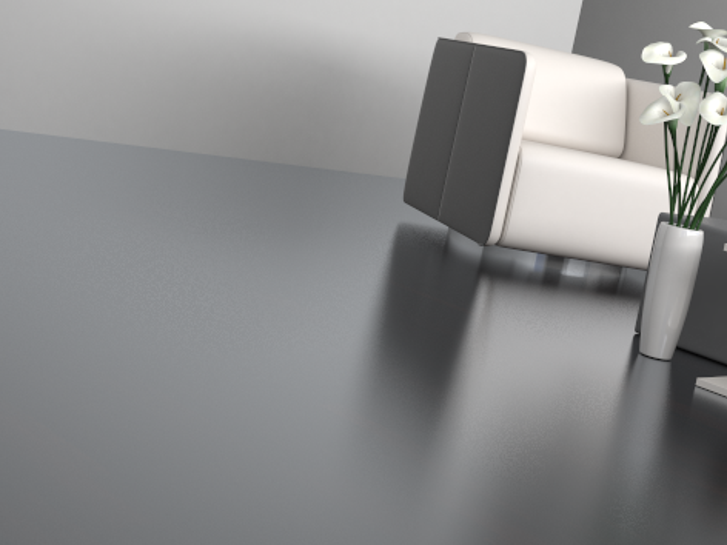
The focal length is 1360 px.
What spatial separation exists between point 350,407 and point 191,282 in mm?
840

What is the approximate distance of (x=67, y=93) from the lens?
521 cm

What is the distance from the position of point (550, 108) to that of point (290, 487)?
3.12m

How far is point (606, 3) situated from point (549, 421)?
6571 mm

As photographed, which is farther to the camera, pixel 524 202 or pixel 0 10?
pixel 0 10

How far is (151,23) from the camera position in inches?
211

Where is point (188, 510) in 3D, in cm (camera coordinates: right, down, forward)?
(-20, 27, 169)

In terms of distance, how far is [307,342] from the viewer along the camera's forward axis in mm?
2663

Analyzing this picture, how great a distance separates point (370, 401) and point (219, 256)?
1147 mm

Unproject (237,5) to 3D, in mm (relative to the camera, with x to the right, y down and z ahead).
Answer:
(-523, -1094, 5581)

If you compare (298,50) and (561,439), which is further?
(298,50)

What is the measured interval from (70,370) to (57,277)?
25.9 inches

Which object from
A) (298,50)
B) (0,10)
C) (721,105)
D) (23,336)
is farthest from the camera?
(298,50)

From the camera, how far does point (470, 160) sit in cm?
436

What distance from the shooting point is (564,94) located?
4770mm

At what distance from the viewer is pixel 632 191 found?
4254mm

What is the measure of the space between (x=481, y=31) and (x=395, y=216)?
1.92m

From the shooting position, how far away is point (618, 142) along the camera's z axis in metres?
4.83

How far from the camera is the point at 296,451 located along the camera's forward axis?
6.51 feet

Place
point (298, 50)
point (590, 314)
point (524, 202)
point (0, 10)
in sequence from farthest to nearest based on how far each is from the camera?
point (298, 50)
point (0, 10)
point (524, 202)
point (590, 314)

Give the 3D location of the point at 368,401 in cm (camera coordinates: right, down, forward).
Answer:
(1, 21, 233)

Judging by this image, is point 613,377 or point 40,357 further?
point 613,377

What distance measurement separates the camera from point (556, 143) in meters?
4.77
